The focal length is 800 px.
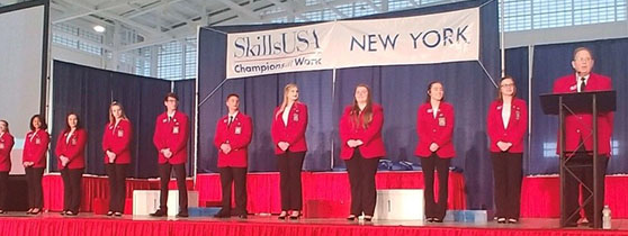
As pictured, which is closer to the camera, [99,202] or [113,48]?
[99,202]

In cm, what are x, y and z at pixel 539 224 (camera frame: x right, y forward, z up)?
(164, 578, -77)

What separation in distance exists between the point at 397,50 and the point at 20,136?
184 inches

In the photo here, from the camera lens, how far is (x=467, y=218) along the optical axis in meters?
6.76

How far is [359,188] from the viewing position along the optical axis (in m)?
6.16

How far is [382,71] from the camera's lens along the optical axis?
28.1 ft

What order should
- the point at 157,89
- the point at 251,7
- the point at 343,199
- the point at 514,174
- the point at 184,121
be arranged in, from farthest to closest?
the point at 251,7 → the point at 157,89 → the point at 343,199 → the point at 184,121 → the point at 514,174

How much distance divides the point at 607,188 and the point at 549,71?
1.34 m

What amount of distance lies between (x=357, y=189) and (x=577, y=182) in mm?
1677

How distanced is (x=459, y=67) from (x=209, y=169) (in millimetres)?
3114

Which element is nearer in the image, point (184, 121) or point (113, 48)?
point (184, 121)

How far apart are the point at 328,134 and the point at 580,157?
12.5 feet

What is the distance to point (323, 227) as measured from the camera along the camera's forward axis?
531cm

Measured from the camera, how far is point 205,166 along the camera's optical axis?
363 inches

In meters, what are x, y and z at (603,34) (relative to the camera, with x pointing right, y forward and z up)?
(4.16, 11.45, 1.20)

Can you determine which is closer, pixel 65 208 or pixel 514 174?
pixel 514 174

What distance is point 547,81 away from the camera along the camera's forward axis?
8372mm

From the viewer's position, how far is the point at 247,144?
675 cm

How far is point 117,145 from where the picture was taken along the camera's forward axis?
7182 millimetres

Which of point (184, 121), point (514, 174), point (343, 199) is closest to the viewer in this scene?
point (514, 174)

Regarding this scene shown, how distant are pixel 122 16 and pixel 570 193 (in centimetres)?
1047

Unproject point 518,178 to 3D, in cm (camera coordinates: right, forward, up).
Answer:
(147, 573, -43)

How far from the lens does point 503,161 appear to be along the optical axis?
5.75 m
